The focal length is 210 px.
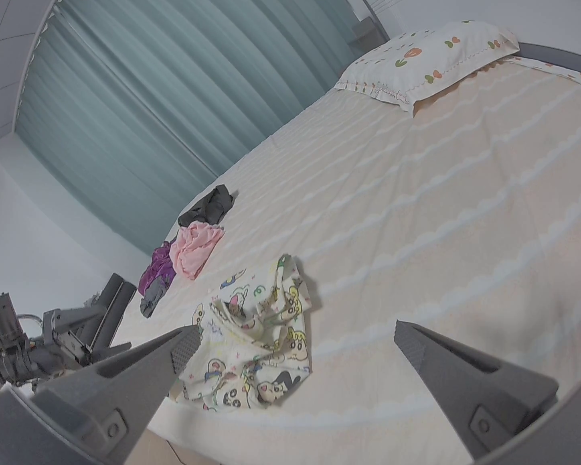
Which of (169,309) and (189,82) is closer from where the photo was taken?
(169,309)

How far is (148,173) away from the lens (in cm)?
169.7

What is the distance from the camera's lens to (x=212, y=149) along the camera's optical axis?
1.599 m

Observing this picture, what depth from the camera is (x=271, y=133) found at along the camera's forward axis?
60.28 inches

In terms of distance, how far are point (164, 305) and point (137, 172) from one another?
1.709 metres

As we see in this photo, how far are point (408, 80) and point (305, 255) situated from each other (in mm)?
449

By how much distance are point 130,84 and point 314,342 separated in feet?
6.802

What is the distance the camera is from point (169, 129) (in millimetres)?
1455

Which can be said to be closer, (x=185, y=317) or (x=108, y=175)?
(x=185, y=317)

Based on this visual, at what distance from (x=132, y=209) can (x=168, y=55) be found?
1.607m

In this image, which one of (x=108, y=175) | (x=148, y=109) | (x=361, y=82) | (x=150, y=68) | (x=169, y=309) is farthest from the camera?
(x=108, y=175)

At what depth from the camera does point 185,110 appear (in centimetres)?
137.1

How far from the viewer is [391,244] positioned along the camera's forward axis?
24.3 cm

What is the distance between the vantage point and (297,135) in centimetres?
84.7

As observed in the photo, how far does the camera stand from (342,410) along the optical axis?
0.518 feet

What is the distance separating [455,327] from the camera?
0.471 feet

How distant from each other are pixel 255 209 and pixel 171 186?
1.632 meters

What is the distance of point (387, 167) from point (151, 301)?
0.846 meters

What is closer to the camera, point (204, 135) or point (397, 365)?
point (397, 365)

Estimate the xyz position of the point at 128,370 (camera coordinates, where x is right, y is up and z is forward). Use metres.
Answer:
(-0.047, -0.040, 0.044)

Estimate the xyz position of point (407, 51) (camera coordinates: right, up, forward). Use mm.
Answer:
(306, 469, 381)

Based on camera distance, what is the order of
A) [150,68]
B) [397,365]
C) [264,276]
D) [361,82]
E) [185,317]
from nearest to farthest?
[397,365]
[264,276]
[185,317]
[361,82]
[150,68]

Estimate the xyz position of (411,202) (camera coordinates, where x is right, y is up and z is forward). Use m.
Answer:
(0.166, 0.041, 0.258)
